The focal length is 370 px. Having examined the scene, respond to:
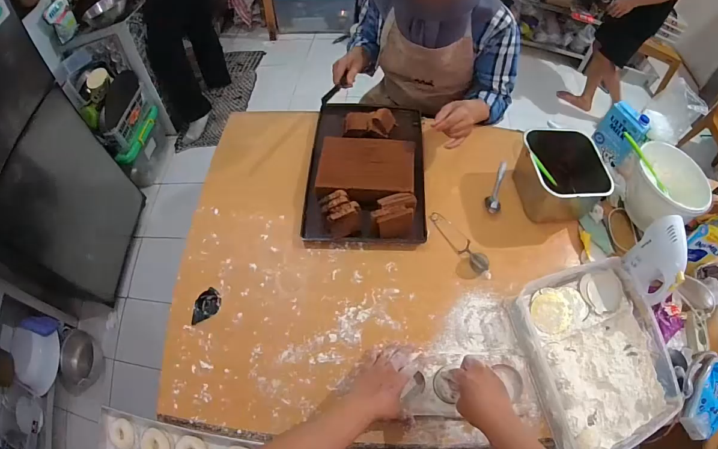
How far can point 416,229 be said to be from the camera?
688mm

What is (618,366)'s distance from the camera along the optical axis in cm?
54.0

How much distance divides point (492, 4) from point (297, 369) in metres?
0.869

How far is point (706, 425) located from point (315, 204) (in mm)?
963

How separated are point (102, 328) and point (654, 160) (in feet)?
6.753

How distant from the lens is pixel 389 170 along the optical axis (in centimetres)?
71.9

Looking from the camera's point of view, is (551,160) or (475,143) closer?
(551,160)

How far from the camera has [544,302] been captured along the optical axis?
0.608 m

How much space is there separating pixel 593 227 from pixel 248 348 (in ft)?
2.481

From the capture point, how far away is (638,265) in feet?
1.907

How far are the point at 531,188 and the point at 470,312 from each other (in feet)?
1.066

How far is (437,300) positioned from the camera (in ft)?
2.134

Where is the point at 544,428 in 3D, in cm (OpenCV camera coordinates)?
(32.3, 35.8, 51.9)

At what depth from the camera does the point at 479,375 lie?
1.527ft

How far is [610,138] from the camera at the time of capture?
0.704 metres

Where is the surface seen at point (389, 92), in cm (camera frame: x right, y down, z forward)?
(7.7, -37.8, 101.0)

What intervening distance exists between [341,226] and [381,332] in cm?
20.9

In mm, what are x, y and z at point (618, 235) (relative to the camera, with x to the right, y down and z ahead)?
(592, 8, 699)

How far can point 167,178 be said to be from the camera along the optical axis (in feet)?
5.447
